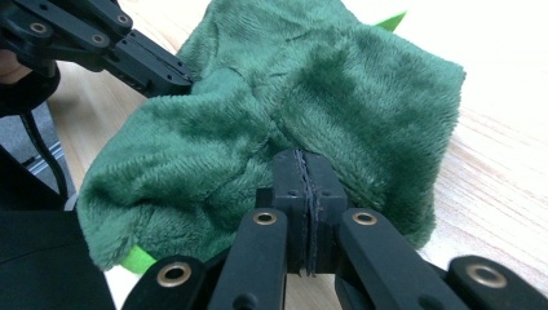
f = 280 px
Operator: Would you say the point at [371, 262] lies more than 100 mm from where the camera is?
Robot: No
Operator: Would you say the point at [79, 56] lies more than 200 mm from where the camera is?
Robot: No
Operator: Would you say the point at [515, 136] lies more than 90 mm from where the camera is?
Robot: Yes
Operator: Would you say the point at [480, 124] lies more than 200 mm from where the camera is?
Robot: No
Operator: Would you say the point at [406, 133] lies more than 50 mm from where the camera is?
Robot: Yes
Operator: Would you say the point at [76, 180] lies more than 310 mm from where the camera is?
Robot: No
